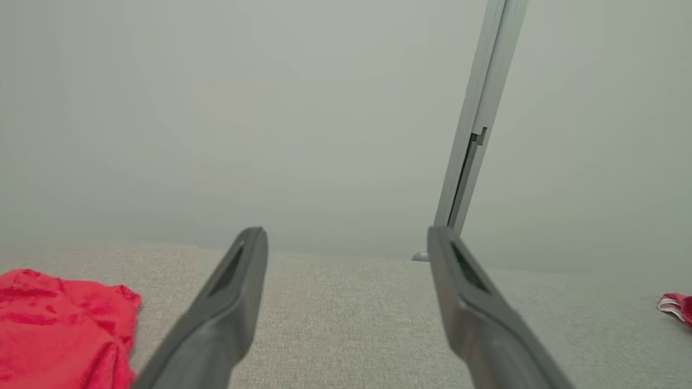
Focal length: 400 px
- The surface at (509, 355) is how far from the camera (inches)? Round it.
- Looks like 3 inches.
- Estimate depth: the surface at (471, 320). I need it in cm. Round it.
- That's 8 centimetres.
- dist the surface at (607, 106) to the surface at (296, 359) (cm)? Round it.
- Estimated: 74 centimetres.
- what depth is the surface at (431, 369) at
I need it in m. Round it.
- Roughly 0.31 metres.
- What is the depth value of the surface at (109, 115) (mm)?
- The depth is 664 millimetres.
